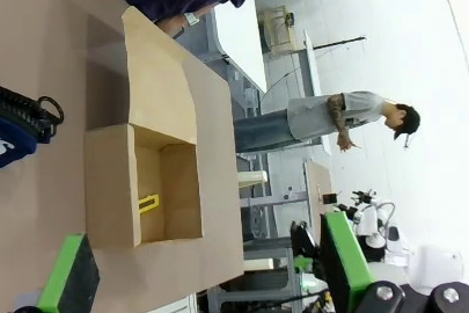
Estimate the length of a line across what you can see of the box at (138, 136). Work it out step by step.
Physical size ~ 41.7 cm
Edge pixels: (131, 8), (145, 242)
Size in the image = sqrt((145 - 131)**2 + (242 - 8)**2) = 234 px
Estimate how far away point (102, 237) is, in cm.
58.7
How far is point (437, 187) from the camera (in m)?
3.50
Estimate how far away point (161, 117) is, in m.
0.70
